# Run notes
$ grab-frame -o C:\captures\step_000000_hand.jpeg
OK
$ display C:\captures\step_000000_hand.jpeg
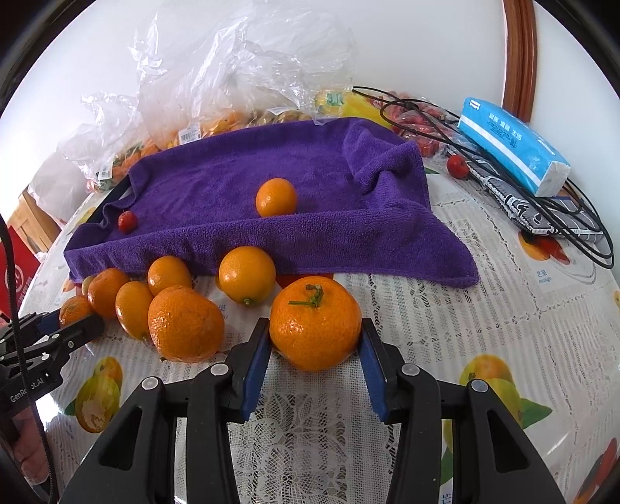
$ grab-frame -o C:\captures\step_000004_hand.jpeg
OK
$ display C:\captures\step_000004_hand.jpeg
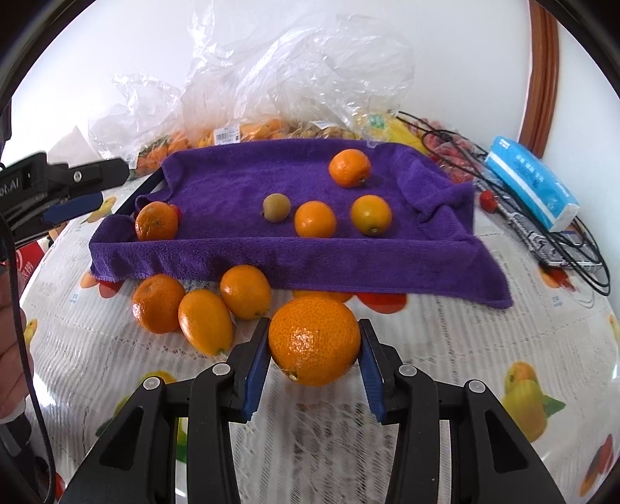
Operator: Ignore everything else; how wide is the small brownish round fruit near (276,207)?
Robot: 2.5 centimeters
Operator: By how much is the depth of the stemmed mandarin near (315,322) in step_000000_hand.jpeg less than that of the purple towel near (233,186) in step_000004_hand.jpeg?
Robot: 16.2 centimeters
